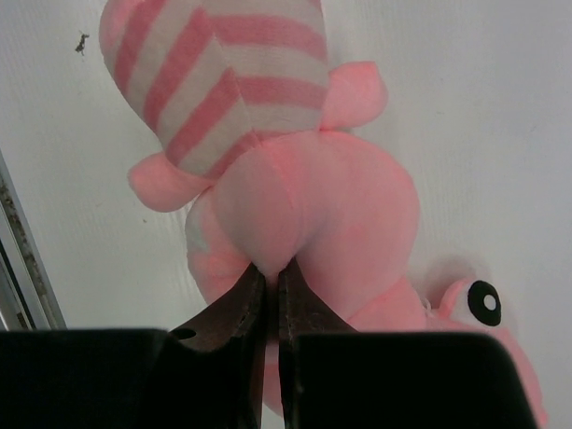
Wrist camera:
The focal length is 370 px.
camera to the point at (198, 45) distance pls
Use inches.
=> about 4.8 in
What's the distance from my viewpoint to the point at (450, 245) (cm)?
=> about 26.3 cm
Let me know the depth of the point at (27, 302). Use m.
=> about 0.268 m
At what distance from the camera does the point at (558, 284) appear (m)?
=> about 0.274 m
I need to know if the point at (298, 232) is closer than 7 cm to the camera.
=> no
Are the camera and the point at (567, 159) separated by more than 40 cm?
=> no
